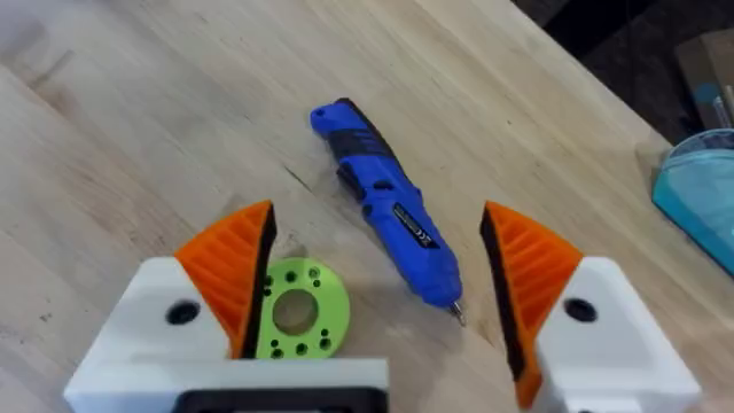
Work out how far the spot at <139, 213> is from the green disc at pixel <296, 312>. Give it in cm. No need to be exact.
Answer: 15cm
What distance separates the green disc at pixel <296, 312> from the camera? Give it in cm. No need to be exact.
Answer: 35cm
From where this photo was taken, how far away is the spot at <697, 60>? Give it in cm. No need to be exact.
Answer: 145cm
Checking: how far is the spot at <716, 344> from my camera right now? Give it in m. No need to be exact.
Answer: 0.43m
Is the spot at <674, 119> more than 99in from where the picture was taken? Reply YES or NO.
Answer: NO
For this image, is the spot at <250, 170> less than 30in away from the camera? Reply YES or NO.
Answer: YES
